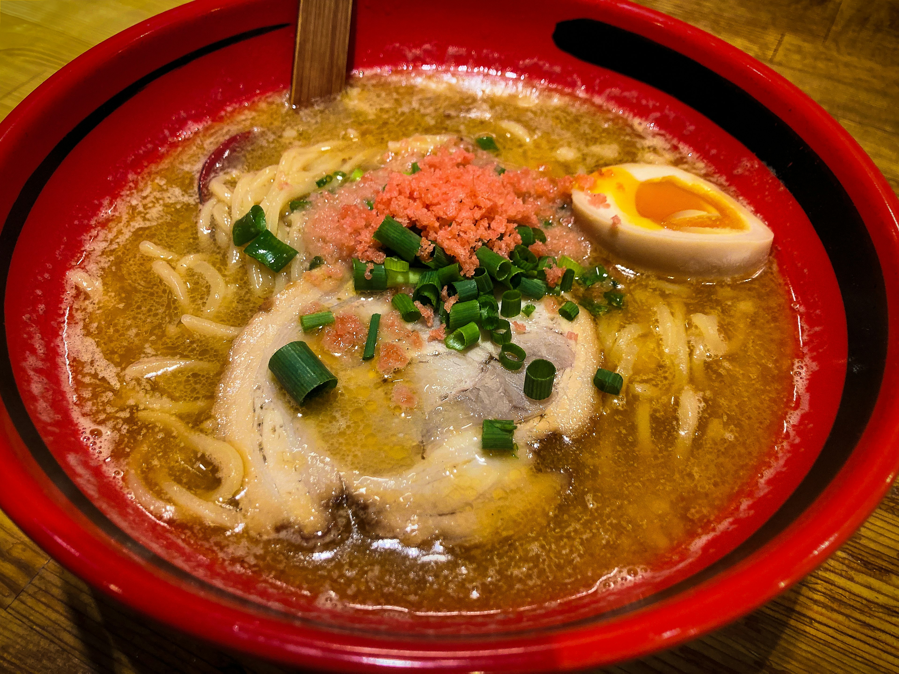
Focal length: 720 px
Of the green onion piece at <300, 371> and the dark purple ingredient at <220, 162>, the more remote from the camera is the dark purple ingredient.
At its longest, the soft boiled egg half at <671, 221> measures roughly 2.0 inches.
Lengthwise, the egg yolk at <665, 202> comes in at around 1.6 inches.
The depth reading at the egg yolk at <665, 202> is 7.3 inches.
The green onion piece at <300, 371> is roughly 0.4 inches across.
